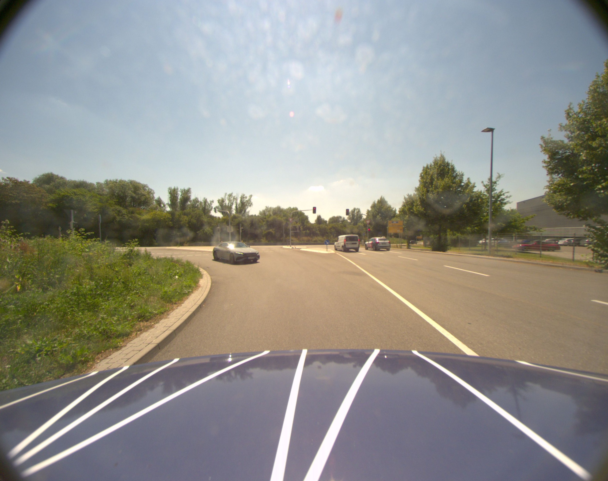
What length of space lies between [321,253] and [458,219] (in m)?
13.2

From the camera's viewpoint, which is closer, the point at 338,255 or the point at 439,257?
the point at 439,257

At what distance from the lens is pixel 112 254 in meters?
9.41

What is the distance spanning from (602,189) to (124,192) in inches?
2637

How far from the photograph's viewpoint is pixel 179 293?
20.3 ft

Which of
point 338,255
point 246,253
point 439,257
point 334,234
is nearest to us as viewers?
point 246,253

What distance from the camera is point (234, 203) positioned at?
6617cm

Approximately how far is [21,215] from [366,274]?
50.3 m

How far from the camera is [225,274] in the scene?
1114 cm

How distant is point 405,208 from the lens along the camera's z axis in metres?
25.2

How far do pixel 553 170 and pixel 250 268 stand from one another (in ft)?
48.6

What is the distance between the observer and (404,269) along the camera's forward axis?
34.1ft

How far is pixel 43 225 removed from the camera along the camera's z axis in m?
34.5

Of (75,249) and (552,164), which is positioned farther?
(552,164)

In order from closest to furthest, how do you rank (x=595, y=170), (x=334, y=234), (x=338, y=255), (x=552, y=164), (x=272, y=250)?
(x=595, y=170) < (x=552, y=164) < (x=338, y=255) < (x=272, y=250) < (x=334, y=234)

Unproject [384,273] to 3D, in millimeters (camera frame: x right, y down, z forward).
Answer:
(3579, 1362, 9638)

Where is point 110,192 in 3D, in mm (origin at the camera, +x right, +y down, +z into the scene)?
(-42247, -10933, 46280)

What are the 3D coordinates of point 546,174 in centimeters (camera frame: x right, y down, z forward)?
(1037, -293, 916)

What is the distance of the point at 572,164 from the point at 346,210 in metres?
26.6

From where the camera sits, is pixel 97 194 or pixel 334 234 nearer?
pixel 97 194

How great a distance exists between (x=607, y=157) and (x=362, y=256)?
498 inches

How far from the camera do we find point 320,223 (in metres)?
76.8

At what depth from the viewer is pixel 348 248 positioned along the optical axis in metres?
22.6
